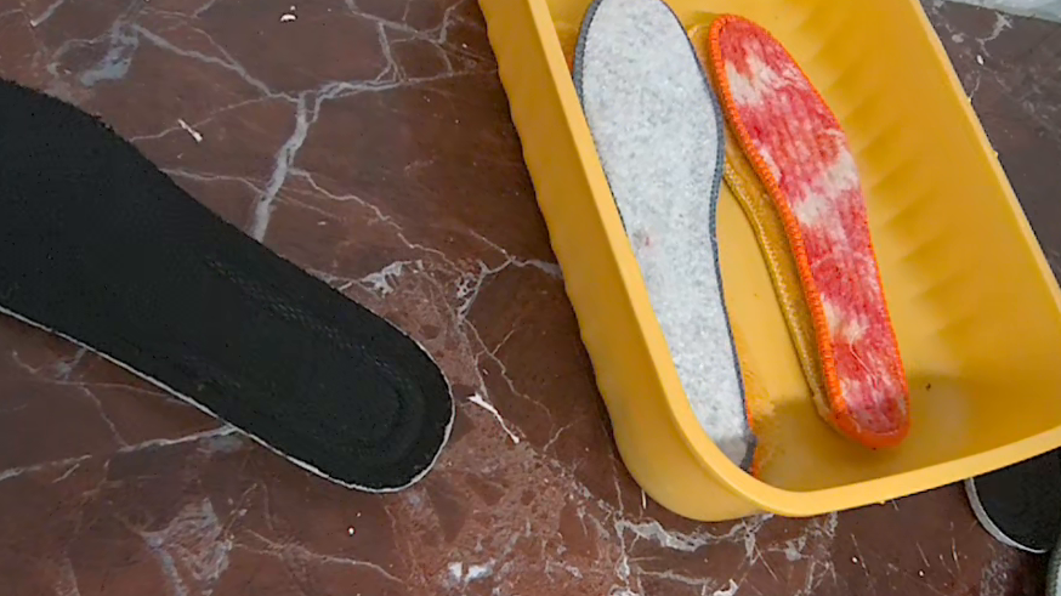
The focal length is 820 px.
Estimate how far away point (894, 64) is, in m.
0.457
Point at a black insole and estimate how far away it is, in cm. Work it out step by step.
Pixel: (140, 268)
Endpoints: (99, 355), (195, 199)
Span in the image = √((195 − 99)² + (355 − 199)²) = 183 px
Actual span ≈ 6.9 cm
Distance from the camera = focal length × actual span / span in the image = 820 × 6.9 / 183 = 30.9 cm
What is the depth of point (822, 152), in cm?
44.2
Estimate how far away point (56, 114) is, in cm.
31.4
